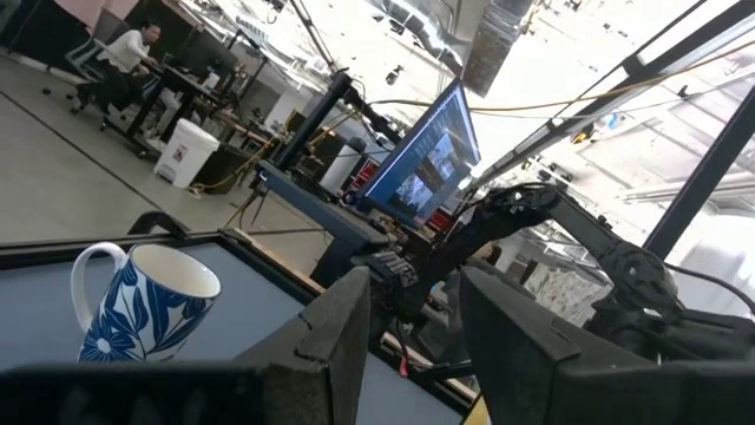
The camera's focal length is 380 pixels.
After a horizontal flip of this frame, like a selfie preview, where would the blue-patterned mug appear: right or left? right
If someone wants to set a spoon beside the handle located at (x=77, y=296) on the side opposite the gripper, which side, right or left, in the camera's view should they use? left
